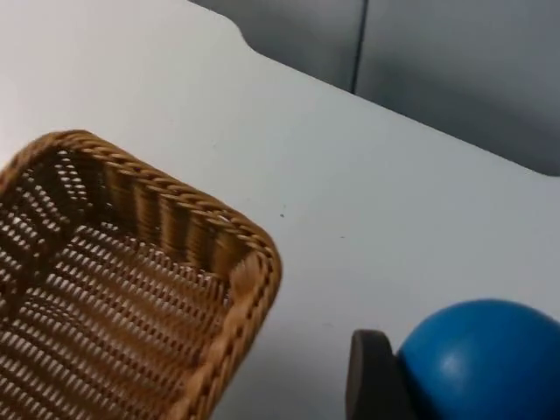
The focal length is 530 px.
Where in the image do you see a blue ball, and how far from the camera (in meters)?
[482,349], 0.098 meters

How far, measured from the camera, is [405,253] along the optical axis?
1.653ft

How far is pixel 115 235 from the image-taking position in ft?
1.505

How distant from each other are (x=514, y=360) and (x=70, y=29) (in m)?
0.653

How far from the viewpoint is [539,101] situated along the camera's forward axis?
21.89 inches

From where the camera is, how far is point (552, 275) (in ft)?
1.626

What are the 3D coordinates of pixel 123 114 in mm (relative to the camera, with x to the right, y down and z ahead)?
(-166, -119, 574)

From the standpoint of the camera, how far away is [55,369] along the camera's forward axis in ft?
1.329

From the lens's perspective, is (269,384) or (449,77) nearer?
(269,384)

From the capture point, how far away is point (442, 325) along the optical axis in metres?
0.106

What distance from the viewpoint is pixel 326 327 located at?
0.471 meters

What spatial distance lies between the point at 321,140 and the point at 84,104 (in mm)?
258

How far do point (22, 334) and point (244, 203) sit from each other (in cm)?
22.5

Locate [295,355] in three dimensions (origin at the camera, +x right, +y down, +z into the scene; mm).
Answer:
(14, 112, 459)

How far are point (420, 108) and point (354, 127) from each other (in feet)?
0.405

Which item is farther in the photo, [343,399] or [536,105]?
[536,105]

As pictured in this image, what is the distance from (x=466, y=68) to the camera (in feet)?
1.864
